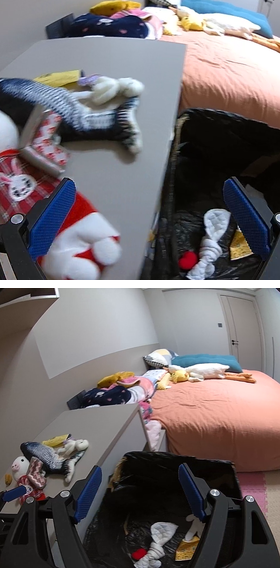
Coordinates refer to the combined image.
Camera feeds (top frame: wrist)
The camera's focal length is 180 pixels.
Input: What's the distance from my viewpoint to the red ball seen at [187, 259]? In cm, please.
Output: Approx. 34.6 centimeters.
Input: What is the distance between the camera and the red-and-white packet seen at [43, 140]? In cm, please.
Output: Approx. 18.2 centimeters.
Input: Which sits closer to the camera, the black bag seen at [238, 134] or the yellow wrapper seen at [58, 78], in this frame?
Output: The yellow wrapper.
